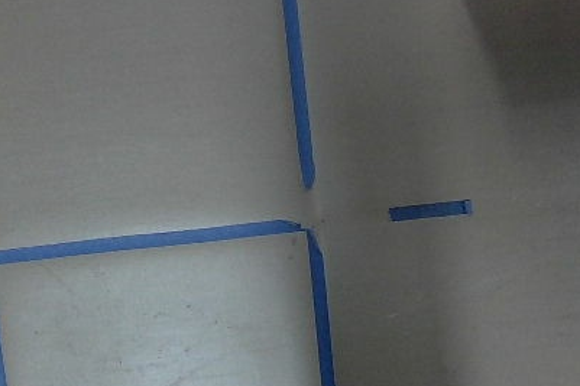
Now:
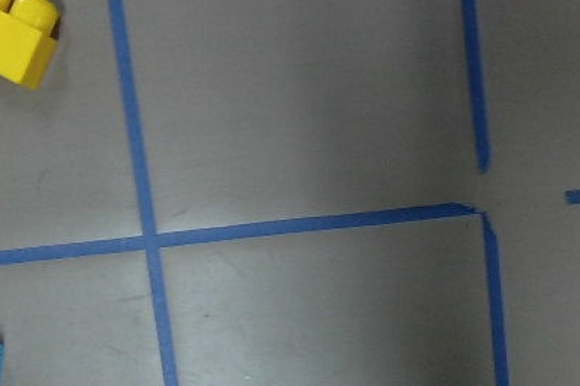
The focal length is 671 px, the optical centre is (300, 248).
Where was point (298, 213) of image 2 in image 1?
[126, 230]
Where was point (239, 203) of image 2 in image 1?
[67, 220]
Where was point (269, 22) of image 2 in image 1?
[94, 44]
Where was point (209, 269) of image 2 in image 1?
[38, 285]
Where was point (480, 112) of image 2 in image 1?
[304, 131]
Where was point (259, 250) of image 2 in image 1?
[88, 267]
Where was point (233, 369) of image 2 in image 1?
[64, 384]
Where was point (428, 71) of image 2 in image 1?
[251, 92]
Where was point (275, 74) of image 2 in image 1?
[101, 94]
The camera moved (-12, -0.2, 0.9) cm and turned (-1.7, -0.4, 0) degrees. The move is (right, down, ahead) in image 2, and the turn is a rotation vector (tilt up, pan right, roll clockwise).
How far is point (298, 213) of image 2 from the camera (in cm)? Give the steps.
Same point in image 1: (126, 230)
Lens distortion: small
Without the rotation = (126, 230) rotated by (1.7, 0.4, 0) degrees = (131, 210)
Shift in x = 131 - 298 = -167 px
Pixels from centre = 131 - 300 = -169 px
Depth = (focal length * move right - pixels from centre * move ahead) / shift = (671 * (-12) - (-169) * 0.9) / (-167) = (-8052 - (-152.1)) / (-167) = -7899.9 / (-167) = 47.3 cm
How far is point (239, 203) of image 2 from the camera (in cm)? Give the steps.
Same point in image 1: (67, 220)
Lens distortion: small
Without the rotation = (67, 220) rotated by (1.7, 0.4, 0) degrees = (72, 200)
Shift in x = 72 - 239 = -167 px
Pixels from centre = 72 - 300 = -228 px
Depth = (focal length * move right - pixels from centre * move ahead) / shift = (671 * (-12) - (-228) * 0.9) / (-167) = (-8052 - (-205.2)) / (-167) = -7846.8 / (-167) = 47.0 cm
